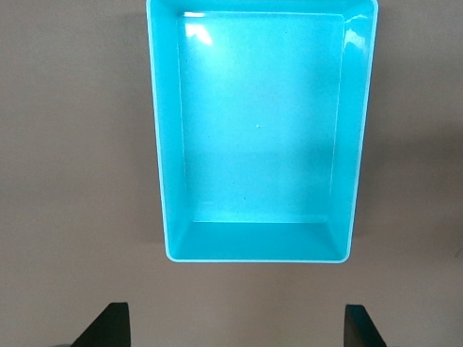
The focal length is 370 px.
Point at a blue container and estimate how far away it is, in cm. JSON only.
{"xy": [262, 74], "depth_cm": 49.6}
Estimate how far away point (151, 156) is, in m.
0.534
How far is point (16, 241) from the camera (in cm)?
57.8
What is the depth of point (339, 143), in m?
0.510
